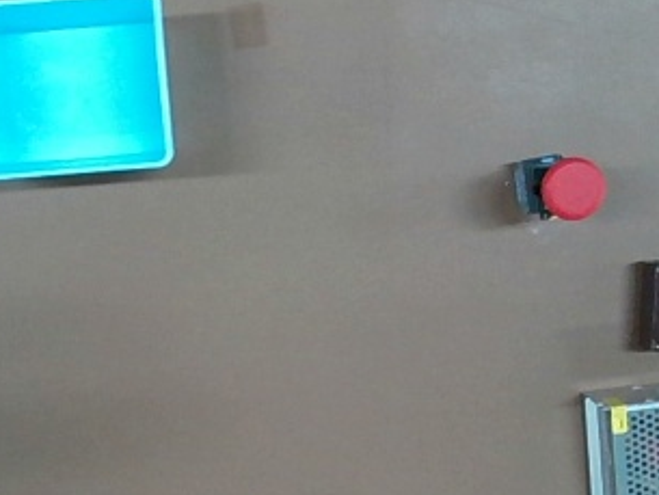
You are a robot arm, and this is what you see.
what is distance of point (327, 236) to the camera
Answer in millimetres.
About 589 mm.
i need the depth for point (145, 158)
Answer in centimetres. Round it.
53 cm.
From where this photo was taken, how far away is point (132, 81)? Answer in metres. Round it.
Approximately 0.57 m.
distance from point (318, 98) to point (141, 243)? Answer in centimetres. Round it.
About 16 cm.
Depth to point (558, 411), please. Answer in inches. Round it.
24 in.
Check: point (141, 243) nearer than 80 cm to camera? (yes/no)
Yes.
